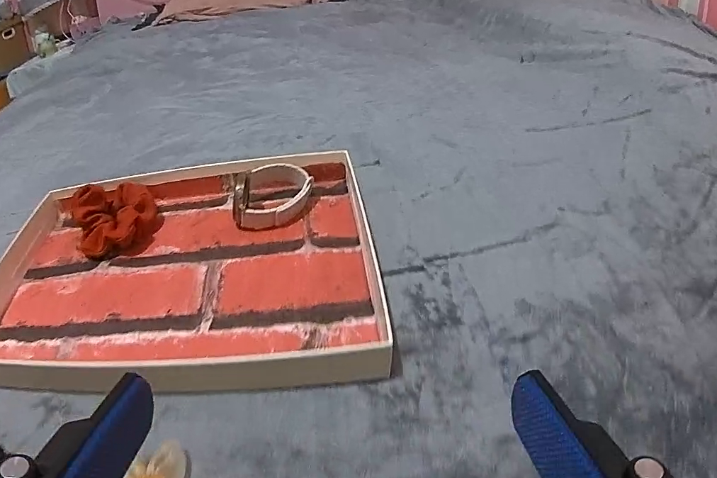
Tell me how wide the white-strapped watch is.
=> 0.070m
Please give distance of the white-strapped watch at (247,181) from the grey blanket at (601,194).
=> 0.344m
Quick one: depth of the grey blanket at (601,194)?
=> 0.371m
